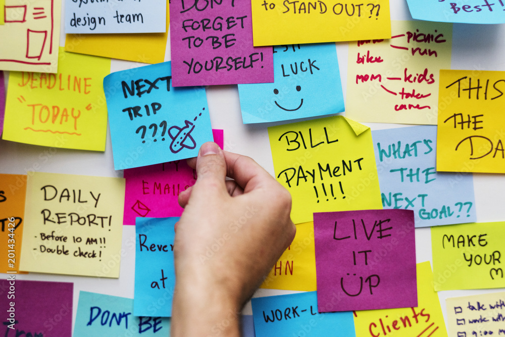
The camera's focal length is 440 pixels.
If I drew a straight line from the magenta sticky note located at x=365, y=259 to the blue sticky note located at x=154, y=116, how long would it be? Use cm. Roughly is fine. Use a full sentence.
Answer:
Between the magenta sticky note located at x=365, y=259 and the blue sticky note located at x=154, y=116, the distance is 19 cm.
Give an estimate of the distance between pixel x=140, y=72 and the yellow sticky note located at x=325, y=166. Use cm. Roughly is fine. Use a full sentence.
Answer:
Going straight from pixel x=140, y=72 to the yellow sticky note located at x=325, y=166 covers 15 cm.
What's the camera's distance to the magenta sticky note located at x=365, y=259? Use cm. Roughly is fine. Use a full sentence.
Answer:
The magenta sticky note located at x=365, y=259 has a depth from the camera of 34 cm.
